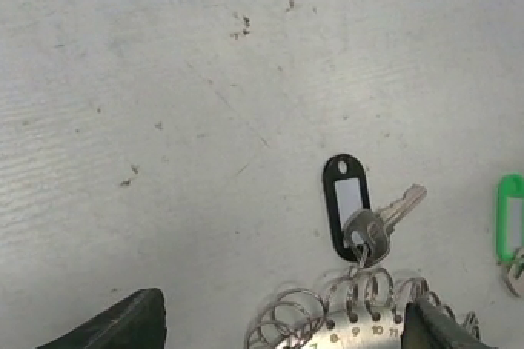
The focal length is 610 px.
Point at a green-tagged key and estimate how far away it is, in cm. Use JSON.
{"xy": [514, 191], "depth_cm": 31.8}
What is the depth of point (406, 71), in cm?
29.0
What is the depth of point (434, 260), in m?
0.30
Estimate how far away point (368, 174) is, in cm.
27.9
